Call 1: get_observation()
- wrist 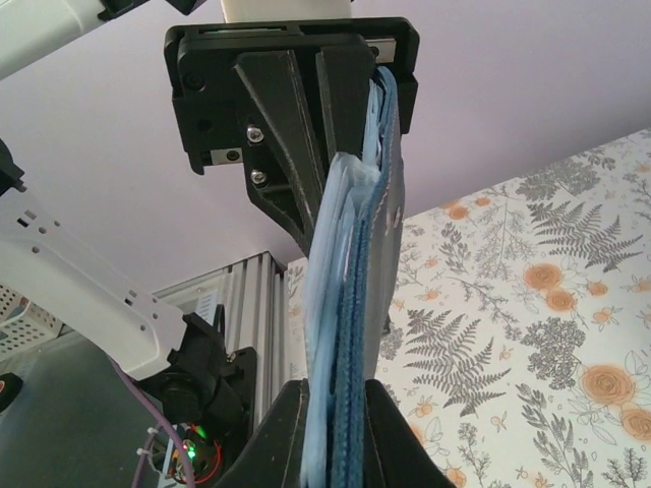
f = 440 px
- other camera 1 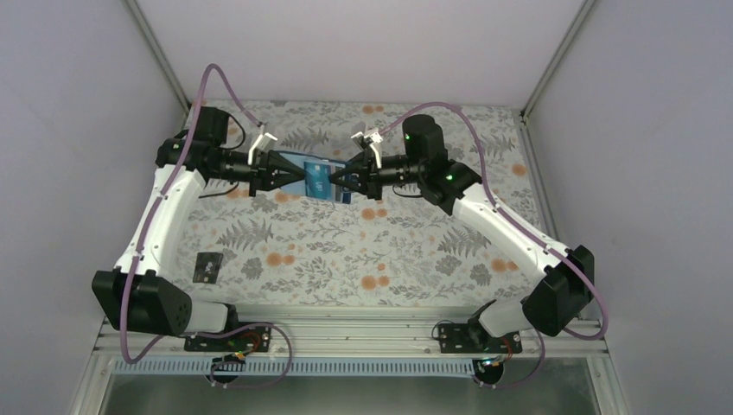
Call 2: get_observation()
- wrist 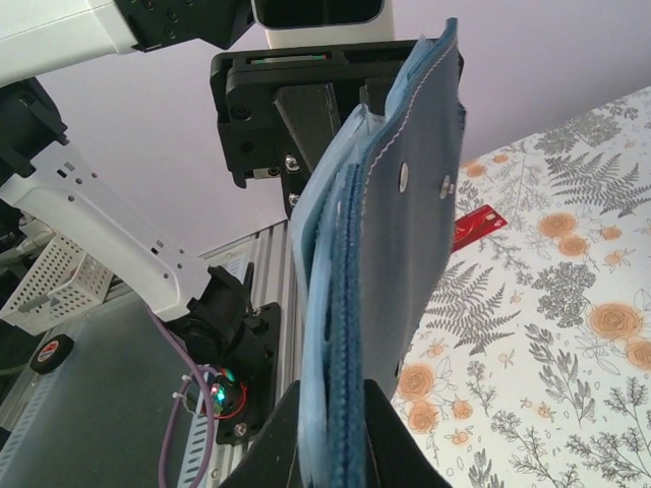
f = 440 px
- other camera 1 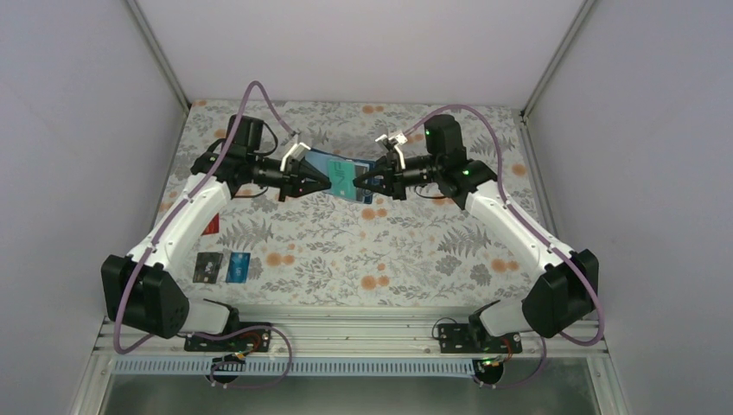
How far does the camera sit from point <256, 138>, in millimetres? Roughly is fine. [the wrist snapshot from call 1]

roughly 166 millimetres

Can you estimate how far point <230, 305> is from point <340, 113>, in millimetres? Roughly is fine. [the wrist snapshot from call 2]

roughly 351 millimetres

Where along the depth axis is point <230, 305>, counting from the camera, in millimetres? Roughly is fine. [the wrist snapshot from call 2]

roughly 479 millimetres

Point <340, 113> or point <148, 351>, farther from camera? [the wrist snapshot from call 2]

point <148, 351>

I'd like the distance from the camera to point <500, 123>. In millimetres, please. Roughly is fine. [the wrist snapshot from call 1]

roughly 650 millimetres

